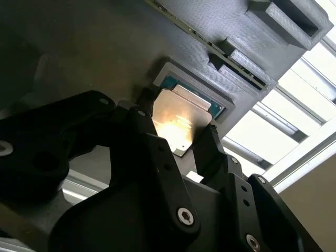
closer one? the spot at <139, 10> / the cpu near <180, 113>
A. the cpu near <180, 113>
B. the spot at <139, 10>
B
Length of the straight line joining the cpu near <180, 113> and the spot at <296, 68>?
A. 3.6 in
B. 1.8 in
A
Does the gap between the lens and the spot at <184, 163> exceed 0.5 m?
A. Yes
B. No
B
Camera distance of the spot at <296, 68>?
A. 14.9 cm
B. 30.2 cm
A
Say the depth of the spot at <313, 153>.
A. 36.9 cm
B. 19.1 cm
B
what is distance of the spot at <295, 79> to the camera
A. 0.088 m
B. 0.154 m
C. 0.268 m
B
